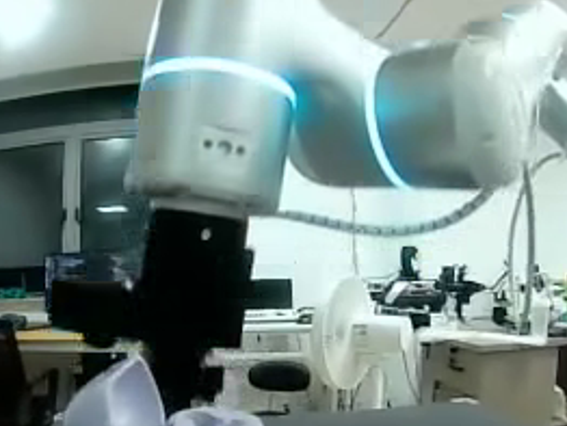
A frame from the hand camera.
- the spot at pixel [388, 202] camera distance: 294.9 centimeters
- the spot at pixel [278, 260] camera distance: 285.4 centimeters
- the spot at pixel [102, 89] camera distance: 306.9 centimeters
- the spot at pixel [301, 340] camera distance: 219.3 centimeters
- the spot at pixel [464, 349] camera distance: 153.0 centimeters
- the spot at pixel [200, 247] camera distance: 25.1 centimeters
